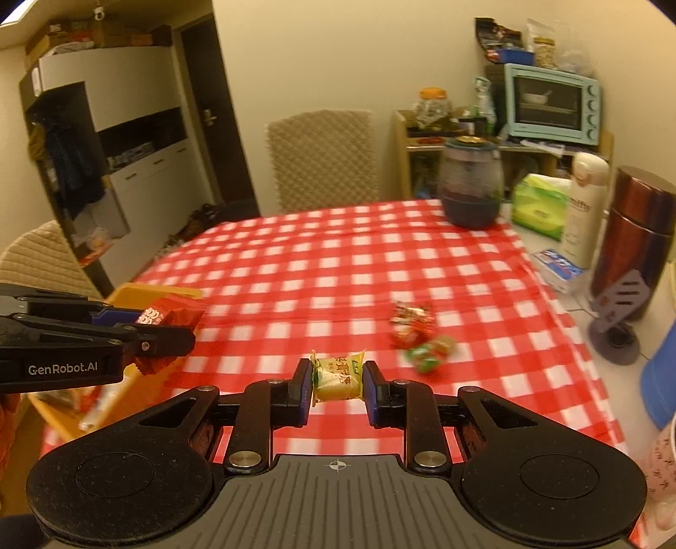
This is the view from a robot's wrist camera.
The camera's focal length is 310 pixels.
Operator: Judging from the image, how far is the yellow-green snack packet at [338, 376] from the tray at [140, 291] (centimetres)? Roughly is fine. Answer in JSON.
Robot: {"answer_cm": 45}
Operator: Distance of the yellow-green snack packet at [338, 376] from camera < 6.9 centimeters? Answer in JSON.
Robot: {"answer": false}
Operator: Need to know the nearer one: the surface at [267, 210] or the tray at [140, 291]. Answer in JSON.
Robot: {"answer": "tray at [140, 291]"}
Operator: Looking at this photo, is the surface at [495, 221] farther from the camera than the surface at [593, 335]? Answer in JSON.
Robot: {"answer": true}
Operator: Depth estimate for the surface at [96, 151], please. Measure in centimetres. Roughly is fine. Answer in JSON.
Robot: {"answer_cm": 165}
